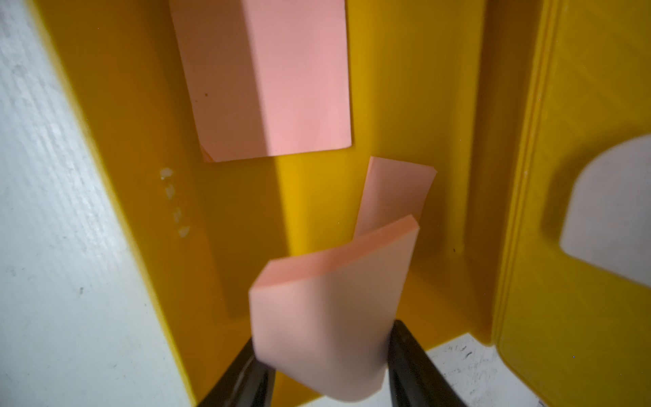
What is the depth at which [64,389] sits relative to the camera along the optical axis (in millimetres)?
126

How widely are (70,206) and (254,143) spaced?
0.285 feet

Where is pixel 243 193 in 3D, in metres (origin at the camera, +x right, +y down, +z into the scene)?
(-0.047, -0.005, 0.127)

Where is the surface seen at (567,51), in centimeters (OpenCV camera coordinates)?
(7.4, -4.3, 7.0)

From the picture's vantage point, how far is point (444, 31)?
0.461 ft

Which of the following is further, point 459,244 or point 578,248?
point 459,244

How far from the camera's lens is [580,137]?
70 mm

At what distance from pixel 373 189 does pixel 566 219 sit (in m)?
0.095

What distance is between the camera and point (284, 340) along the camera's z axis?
0.229 feet

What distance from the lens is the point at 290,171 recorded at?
133 mm

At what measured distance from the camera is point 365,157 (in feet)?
0.483

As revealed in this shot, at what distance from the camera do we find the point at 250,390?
0.066 metres

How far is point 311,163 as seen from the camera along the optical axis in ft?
0.445

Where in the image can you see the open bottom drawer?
(105,157)

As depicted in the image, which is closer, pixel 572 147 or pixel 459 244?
pixel 572 147

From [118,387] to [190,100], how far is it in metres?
0.162

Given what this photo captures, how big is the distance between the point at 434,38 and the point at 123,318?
23.6 centimetres

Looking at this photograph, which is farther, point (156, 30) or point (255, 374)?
point (156, 30)
